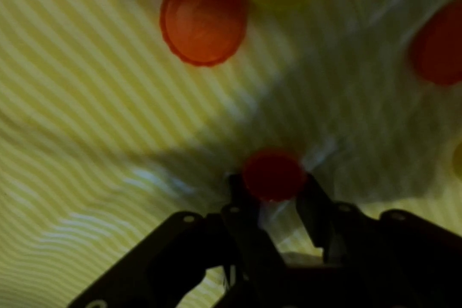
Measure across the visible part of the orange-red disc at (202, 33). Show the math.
Actual size ≈ 3.2 cm
Edges: (161, 33), (245, 33)
Size in pixels = 245 - 161 = 84 px
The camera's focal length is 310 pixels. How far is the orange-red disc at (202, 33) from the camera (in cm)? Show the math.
Depth = focal length · actual size / size in pixels = 310 · 3.2 / 84 = 11.8 cm
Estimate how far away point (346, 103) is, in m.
0.134
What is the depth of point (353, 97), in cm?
13.2
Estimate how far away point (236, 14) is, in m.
0.114
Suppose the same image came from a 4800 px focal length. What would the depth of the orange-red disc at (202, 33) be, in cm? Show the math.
Depth = focal length · actual size / size in pixels = 4800 · 3.2 / 84 = 182.9 cm
